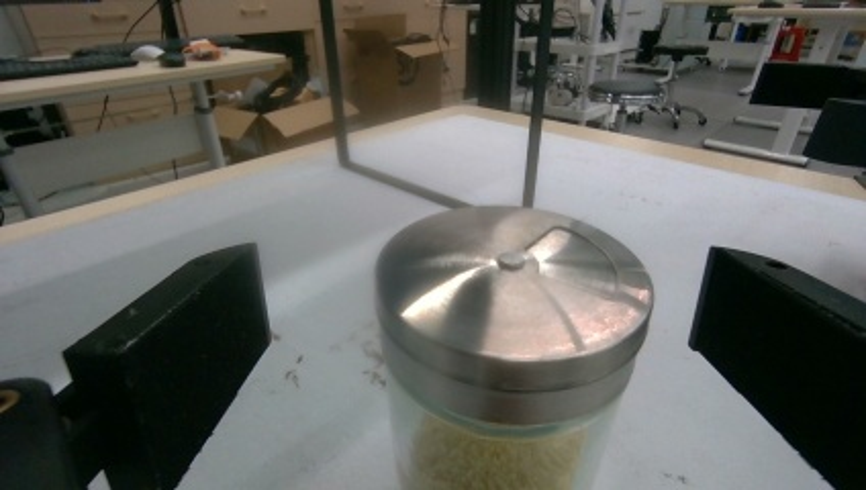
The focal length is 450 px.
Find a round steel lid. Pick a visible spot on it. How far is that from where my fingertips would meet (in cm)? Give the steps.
Where the fingertips would meet: pixel (471, 275), depth ~ 11.4 cm
Round steel lid: pixel (515, 290), depth ~ 7.4 cm
Forward = object depth - fingertip depth = 7.4 - 11.4 = -4.0 cm
Right of the fingertips ~ 0.4 cm
Down from the fingertips ~ 0.0 cm
Total distance = sqrt(forward**2 + right**2 + down**2) = sqrt((-4.0)**2 + 0.4**2 + 0.0**2) = 4.0 cm
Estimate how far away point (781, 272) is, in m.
0.078
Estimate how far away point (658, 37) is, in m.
4.514
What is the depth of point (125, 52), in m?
1.277
